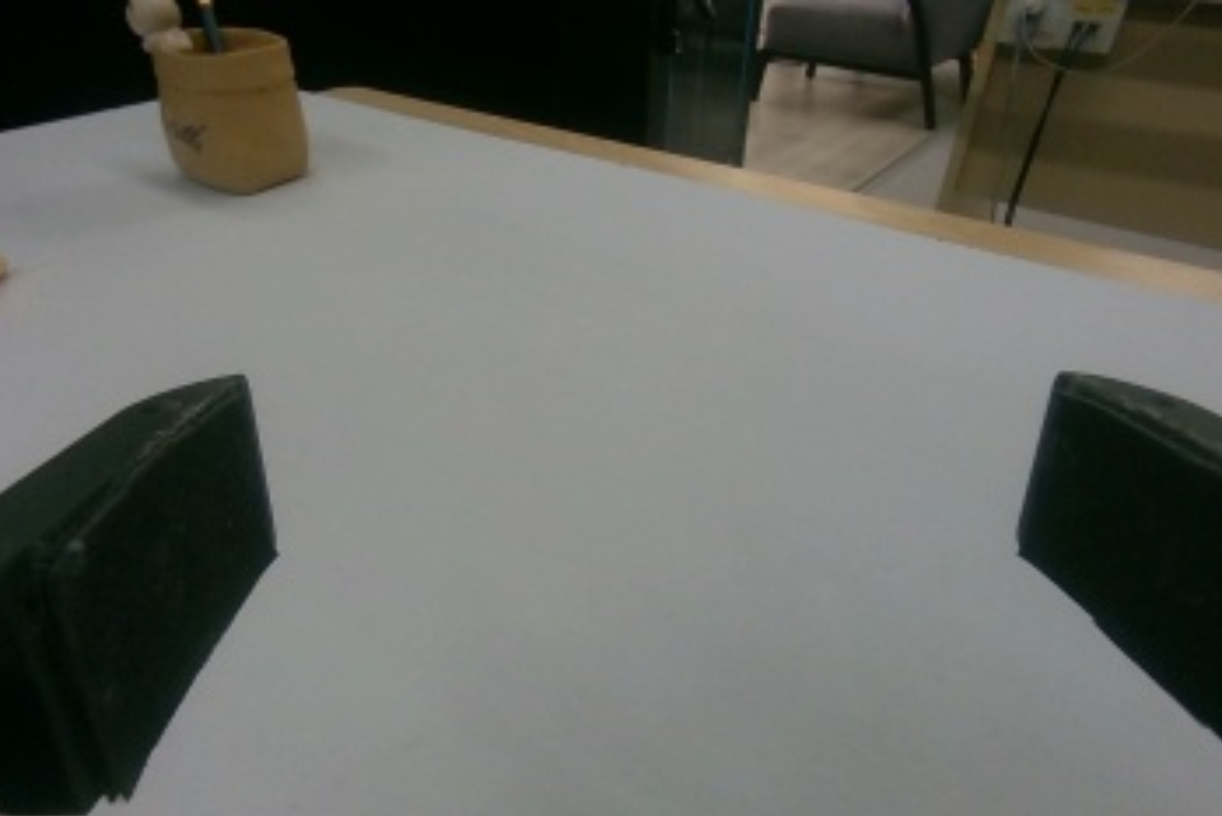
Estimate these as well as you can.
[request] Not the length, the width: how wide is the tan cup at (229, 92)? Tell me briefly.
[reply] About 7.4 cm across.
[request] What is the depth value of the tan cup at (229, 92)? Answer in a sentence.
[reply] It's about 41.4 cm away.
